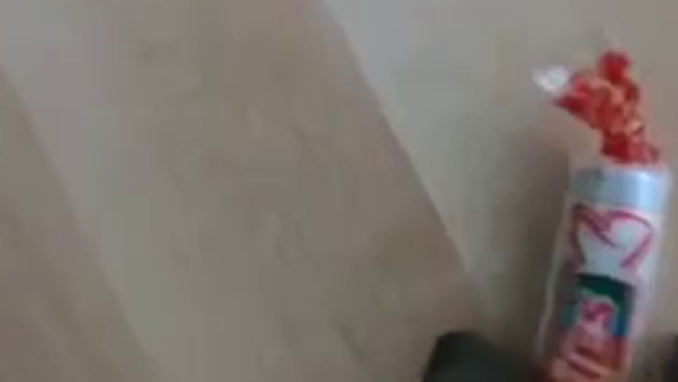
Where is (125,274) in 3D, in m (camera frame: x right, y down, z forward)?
(-0.026, 0.011, 0.113)

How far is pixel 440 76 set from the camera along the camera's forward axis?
0.336 ft

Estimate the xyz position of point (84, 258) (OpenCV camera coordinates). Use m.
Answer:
(-0.031, 0.009, 0.114)

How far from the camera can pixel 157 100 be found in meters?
0.11

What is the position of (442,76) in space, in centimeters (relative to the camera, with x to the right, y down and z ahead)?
(1.3, -1.4, 10.2)

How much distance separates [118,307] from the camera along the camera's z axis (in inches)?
4.45

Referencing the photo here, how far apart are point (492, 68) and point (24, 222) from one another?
0.203 ft

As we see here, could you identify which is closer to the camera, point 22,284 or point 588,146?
point 588,146

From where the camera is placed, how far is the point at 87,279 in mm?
114

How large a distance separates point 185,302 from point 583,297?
50mm

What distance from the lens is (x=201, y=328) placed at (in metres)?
0.11

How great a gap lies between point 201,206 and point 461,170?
33 millimetres

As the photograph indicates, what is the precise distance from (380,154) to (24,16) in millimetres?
48

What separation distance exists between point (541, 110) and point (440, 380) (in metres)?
0.03

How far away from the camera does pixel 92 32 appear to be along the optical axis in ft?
0.38

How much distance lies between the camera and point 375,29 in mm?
105

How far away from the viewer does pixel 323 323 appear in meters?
0.11

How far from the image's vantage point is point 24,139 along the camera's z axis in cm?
11.7

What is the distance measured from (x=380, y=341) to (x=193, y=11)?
0.152ft
